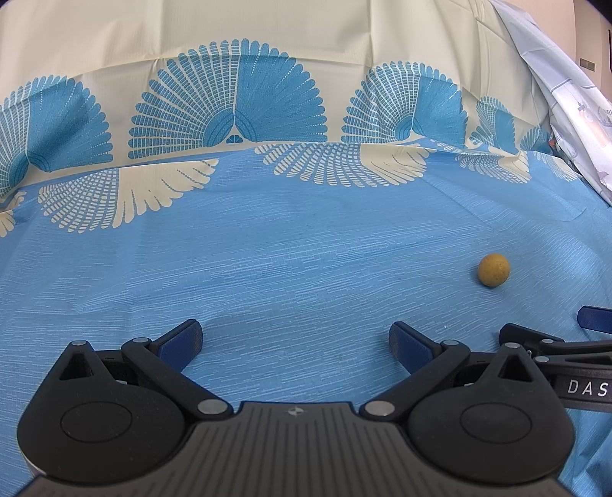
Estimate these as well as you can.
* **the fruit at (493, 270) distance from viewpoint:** 17cm.
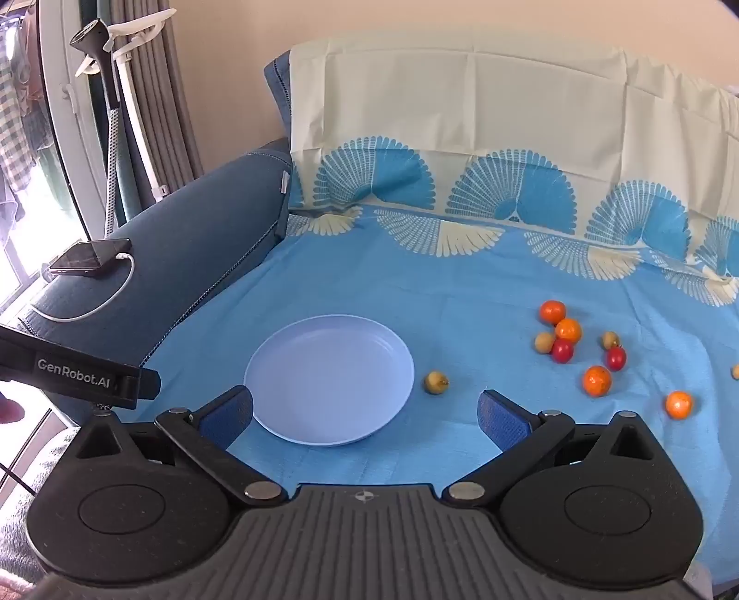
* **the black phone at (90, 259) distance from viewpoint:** 35cm.
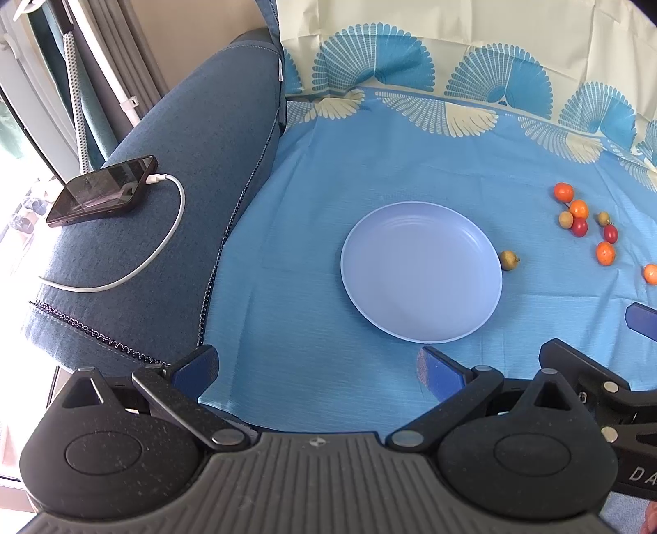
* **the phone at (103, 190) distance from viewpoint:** 25cm.
